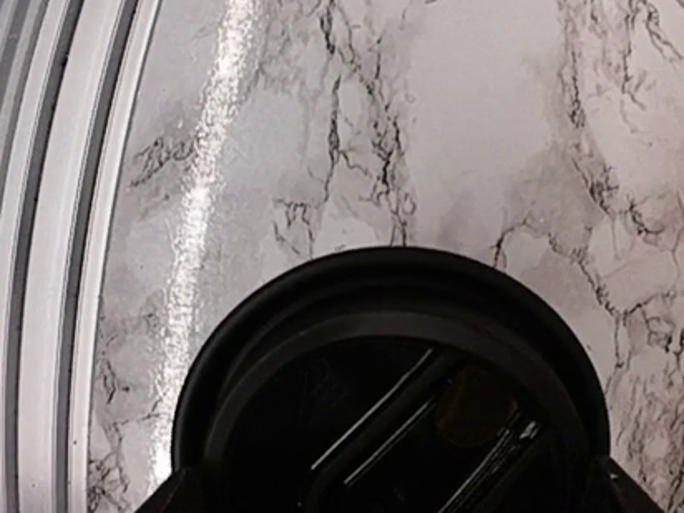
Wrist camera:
**Is pixel (x=14, y=68) less than 50 cm from the camera? True or false?**
True.

**How distant is pixel (x=131, y=510) from pixel (x=332, y=175) (centimetres)?**
16.8 cm.

**Guess how far pixel (x=585, y=198) is from the lens. Give it in centimetres.**
20.9 cm.

**Tell me the distance between pixel (x=585, y=198) and pixel (x=98, y=140). Give it in centimetres.**
19.9 cm.

